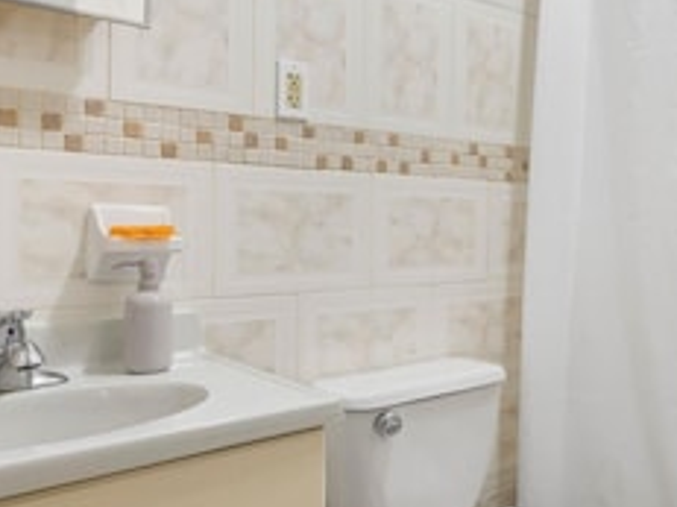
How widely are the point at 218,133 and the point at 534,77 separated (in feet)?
2.58

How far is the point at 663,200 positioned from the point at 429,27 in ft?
1.98

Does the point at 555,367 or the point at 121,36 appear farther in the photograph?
the point at 555,367

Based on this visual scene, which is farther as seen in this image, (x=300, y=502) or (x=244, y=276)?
(x=244, y=276)

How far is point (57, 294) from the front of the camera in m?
1.22

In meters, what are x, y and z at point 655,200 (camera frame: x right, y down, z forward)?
(0.65, -0.11, 1.48)

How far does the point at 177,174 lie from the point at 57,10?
11.6 inches

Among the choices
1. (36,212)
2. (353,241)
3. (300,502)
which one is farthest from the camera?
(353,241)

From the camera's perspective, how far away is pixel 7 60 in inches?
46.1

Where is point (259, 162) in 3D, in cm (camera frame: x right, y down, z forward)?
(-12, -16, 139)

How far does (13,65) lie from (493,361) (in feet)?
3.66

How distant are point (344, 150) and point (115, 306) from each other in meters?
0.49

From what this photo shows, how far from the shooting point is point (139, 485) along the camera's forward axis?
0.87 m

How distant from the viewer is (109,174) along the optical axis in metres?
1.25

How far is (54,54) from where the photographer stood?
1201mm

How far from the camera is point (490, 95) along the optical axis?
169 centimetres

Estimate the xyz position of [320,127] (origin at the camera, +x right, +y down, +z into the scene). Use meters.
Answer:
(-0.02, -0.24, 1.45)

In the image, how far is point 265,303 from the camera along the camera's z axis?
141 centimetres

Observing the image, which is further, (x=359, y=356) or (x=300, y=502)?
(x=359, y=356)

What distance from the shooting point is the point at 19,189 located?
3.88ft

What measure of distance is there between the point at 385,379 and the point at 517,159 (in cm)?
63

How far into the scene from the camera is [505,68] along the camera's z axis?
5.62 feet

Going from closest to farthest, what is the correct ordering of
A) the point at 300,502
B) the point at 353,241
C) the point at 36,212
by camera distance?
1. the point at 300,502
2. the point at 36,212
3. the point at 353,241
